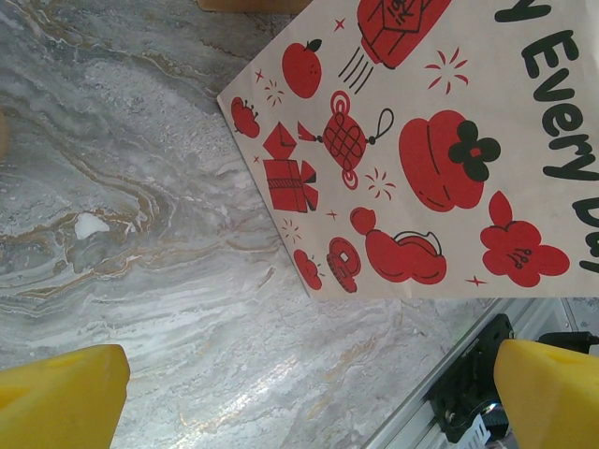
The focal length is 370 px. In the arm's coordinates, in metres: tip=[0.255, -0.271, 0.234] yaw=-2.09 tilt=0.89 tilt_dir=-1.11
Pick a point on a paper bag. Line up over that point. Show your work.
Paper bag: at (416, 136)
Spot straight below the gripper: (140, 334)
Gap right in the picture: about 0.107 m
Gap up in the picture: about 0.114 m
Picture right, in the arm's axes = (cos(yaw), sin(yaw)) = (cos(-2.09), sin(-2.09)) = (-0.496, -0.868)
Picture up, in the arm's axes = (-sin(yaw), cos(yaw)) = (0.868, -0.496)
Move = gap right * picture right + gap up * picture up = 0.107 * (-0.496, -0.868) + 0.114 * (0.868, -0.496) = (0.046, -0.149) m
Target = tip + move = (0.255, -0.271) + (0.046, -0.149) = (0.301, -0.420) m
Length of the move = sqrt(0.046^2 + (-0.149)^2) = 0.156 m
Already lined up (within 0.02 m)? 0.156 >= 0.02, so no
